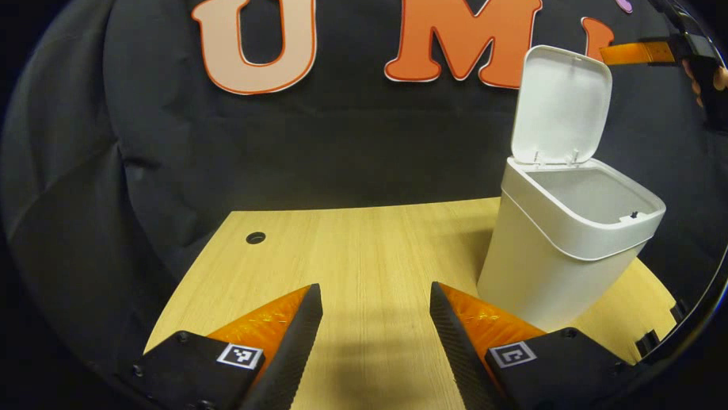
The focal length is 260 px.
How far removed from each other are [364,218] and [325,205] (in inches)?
4.28

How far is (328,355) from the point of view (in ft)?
1.13

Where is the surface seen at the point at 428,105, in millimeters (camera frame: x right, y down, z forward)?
(134, -230, 473)

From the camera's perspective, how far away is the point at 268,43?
36.6cm

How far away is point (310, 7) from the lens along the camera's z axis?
320 millimetres

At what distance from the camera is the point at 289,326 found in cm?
10.4

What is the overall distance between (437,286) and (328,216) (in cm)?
54.8

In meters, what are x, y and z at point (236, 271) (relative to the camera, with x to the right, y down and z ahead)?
(-0.287, 0.177, 0.506)

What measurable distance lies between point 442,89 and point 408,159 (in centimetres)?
19.6

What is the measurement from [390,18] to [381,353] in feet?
2.16

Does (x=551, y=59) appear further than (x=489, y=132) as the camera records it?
No

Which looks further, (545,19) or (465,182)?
(465,182)

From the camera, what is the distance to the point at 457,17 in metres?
0.33

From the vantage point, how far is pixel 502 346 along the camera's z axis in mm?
71

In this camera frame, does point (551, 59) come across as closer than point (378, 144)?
Yes

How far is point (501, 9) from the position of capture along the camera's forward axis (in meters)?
0.30

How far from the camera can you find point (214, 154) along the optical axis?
535 millimetres

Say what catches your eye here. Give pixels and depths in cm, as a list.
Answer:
- table [358, 247]: 58.1 cm
- bin [564, 239]: 18.7 cm
- back wall [358, 127]: 50.6 cm
